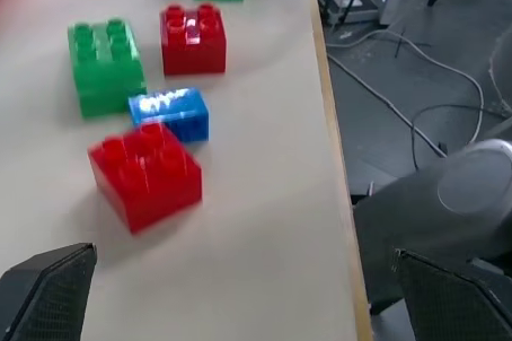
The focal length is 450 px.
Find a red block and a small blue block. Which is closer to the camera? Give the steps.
Red block: pixel (147, 174), depth ~ 16.7 cm
Small blue block: pixel (179, 107), depth ~ 19.8 cm
Compare the depths: 16.7 < 19.8
Answer: red block
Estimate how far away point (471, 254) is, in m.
0.35
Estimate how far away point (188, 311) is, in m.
0.15
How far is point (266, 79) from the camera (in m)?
0.23
